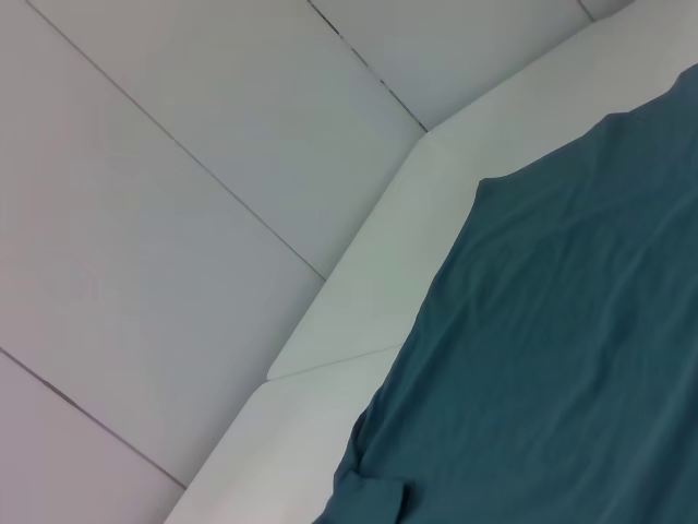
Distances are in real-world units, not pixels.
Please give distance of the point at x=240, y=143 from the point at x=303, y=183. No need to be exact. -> 12 centimetres
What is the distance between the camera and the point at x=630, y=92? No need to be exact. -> 70 centimetres
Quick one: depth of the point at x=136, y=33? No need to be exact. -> 99 centimetres
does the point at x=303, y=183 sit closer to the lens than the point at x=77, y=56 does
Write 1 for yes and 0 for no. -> 0
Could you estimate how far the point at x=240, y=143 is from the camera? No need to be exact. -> 105 centimetres
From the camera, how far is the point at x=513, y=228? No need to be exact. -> 67 centimetres
